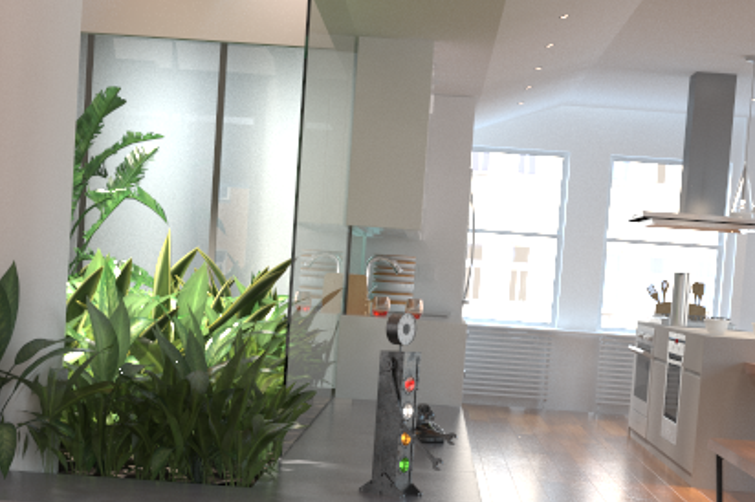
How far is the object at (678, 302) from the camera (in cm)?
1068.1
